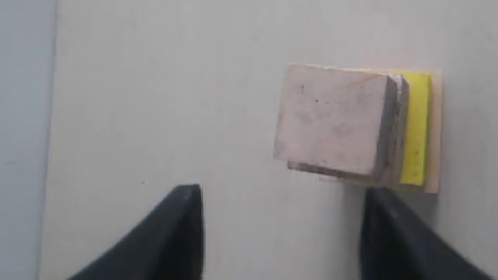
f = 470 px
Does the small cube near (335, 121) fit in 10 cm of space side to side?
Yes.
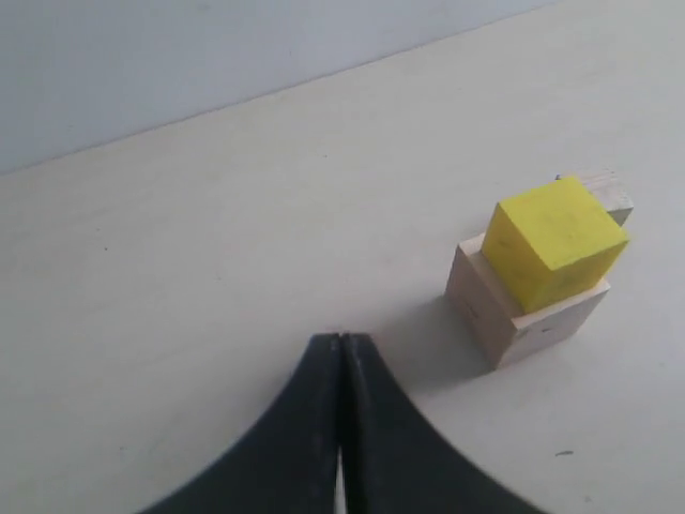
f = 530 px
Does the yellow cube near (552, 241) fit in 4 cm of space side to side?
No.
